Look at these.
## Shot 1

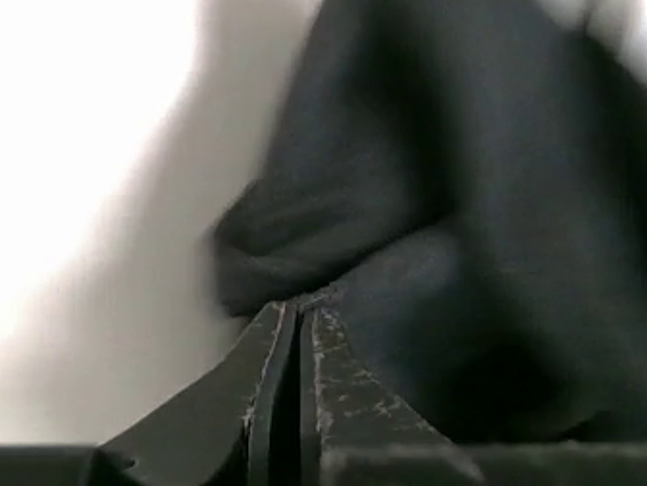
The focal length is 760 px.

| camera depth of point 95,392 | 8.5 inches |
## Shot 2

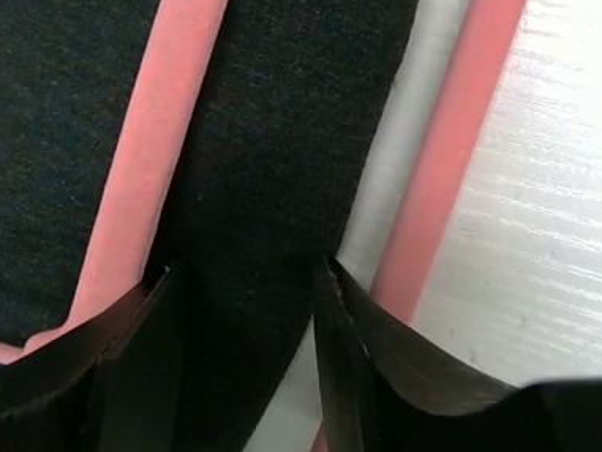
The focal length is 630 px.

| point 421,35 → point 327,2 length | 1.0 inches |
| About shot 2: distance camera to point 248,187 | 5.4 inches |
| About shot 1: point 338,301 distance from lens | 6.7 inches |
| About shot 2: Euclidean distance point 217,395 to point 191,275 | 1.1 inches |
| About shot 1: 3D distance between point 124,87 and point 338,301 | 3.9 inches |
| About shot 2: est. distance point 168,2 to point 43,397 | 3.7 inches |
